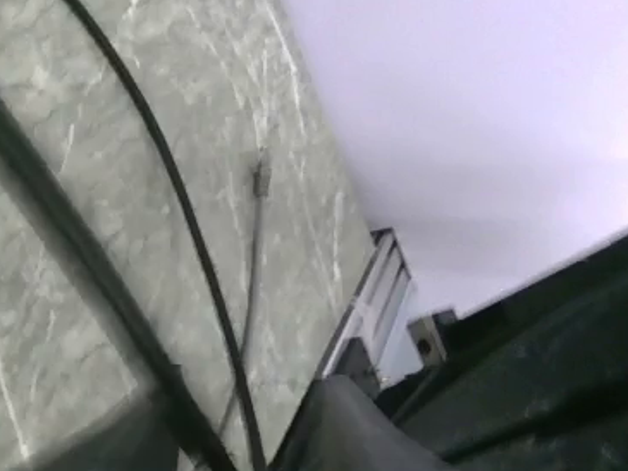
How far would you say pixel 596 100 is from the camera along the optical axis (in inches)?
26.23

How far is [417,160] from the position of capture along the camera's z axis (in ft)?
2.445

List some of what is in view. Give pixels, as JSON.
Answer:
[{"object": "black cable", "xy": [40, 183]}]

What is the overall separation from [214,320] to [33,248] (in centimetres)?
15.1

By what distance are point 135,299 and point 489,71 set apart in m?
0.450

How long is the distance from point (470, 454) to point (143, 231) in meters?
0.281

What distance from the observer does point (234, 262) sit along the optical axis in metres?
0.485

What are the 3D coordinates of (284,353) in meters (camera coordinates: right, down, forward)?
(-0.023, 0.093, 0.522)

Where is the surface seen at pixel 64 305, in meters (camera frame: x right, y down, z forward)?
(-0.126, 0.035, 0.333)

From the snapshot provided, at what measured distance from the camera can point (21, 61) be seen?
0.345 metres

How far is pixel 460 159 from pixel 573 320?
0.584 m

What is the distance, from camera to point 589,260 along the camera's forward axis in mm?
178

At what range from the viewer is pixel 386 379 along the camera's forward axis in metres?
0.668

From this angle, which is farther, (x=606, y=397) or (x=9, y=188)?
(x=9, y=188)

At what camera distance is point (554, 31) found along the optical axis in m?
0.649

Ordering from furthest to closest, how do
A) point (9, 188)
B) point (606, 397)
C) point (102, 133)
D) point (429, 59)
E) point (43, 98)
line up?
point (429, 59), point (102, 133), point (43, 98), point (9, 188), point (606, 397)

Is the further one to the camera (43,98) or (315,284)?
(315,284)

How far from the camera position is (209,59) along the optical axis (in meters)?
0.513
